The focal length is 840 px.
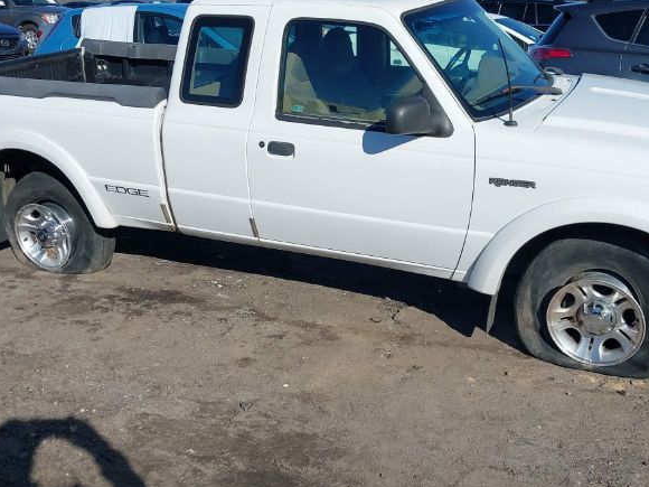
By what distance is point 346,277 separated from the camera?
6037 mm

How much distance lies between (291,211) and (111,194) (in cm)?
134

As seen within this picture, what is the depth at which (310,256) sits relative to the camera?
642 centimetres

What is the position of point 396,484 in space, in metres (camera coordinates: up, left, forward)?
(-1.07, -0.32, 3.75)

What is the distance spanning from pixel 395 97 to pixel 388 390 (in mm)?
1589

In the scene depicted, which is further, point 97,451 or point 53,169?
point 53,169

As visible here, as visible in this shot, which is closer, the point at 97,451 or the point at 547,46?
the point at 97,451

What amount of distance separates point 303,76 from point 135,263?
2381mm

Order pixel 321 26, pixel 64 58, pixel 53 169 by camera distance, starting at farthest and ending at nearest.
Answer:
pixel 64 58 > pixel 53 169 > pixel 321 26

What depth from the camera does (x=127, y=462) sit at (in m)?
3.99

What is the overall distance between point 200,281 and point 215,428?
6.47ft

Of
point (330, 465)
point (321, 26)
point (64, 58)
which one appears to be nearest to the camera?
point (330, 465)

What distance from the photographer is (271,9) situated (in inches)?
191

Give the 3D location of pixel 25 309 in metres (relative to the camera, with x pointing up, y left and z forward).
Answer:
(-0.43, 1.97, 5.68)

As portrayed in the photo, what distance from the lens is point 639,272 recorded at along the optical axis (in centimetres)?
421

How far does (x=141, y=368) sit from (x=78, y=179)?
4.76ft

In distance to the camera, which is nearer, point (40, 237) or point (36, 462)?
point (36, 462)

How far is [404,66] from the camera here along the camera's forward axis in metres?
4.56

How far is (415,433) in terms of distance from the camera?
411cm

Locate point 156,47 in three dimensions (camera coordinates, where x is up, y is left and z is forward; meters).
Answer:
(1.64, 1.40, 7.03)

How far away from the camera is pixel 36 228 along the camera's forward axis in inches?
242

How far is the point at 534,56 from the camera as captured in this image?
8017 mm

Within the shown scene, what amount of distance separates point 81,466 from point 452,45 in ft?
9.78
